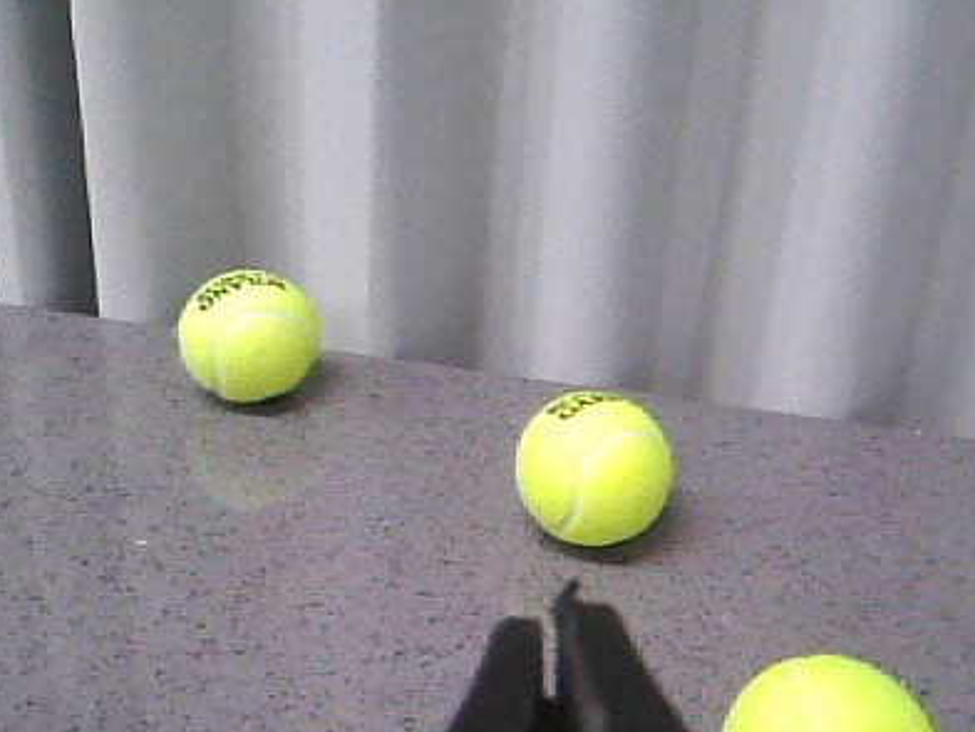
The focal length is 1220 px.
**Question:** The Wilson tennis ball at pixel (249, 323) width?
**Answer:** Approx. 6.7cm.

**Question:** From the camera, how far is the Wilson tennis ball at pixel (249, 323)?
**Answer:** Approx. 59.0cm.

